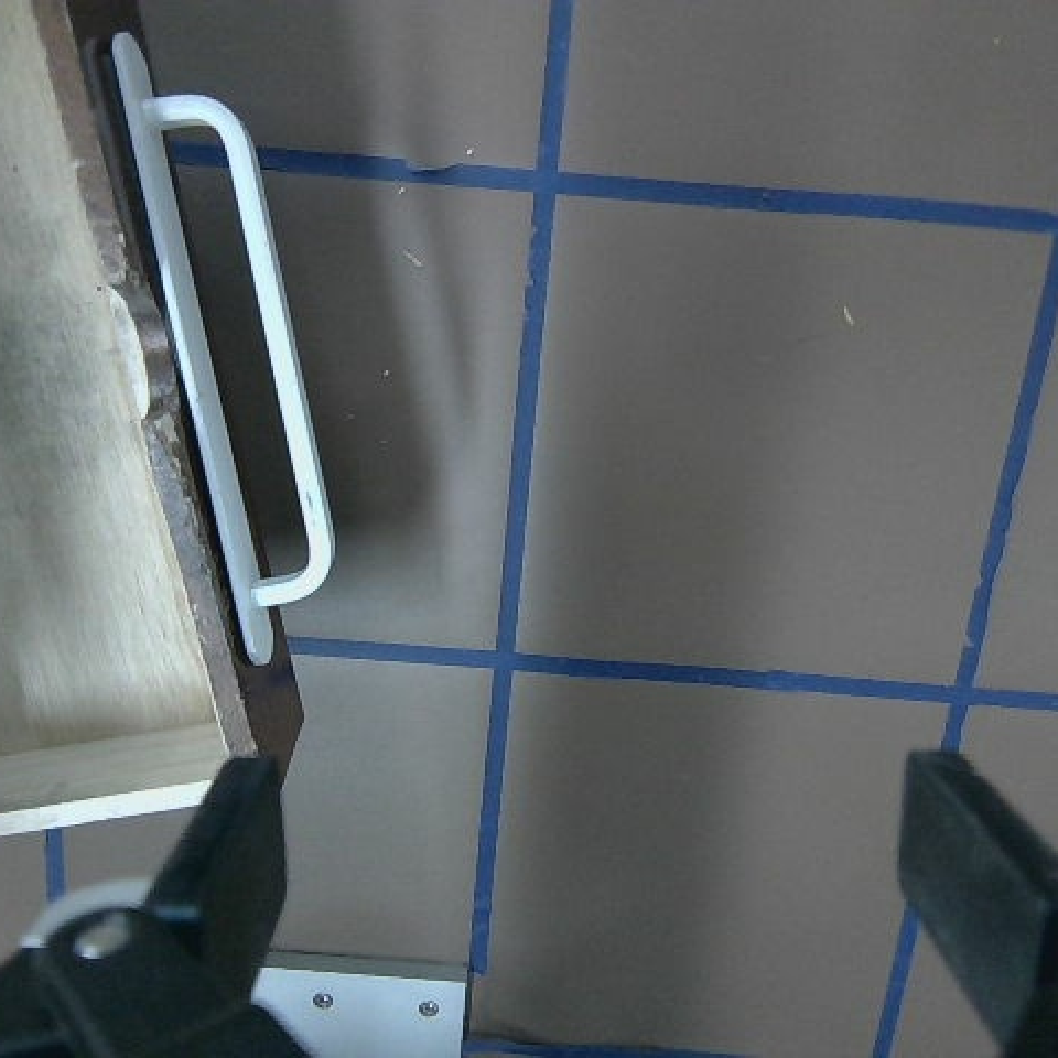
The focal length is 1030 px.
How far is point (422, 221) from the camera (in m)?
0.470
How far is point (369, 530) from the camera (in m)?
0.513
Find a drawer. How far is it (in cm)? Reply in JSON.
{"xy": [20, 660], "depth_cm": 40.9}
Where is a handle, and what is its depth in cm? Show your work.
Position in the image: (153, 115)
Edge pixels: (182, 95), (291, 601)
Apparent size = √((291 - 182)² + (601 - 95)²) = 518 px
Real size ≈ 16.6 cm
Depth = focal length · real size / apparent size = 1030 · 16.6 / 518 = 33.0 cm
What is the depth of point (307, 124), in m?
0.458
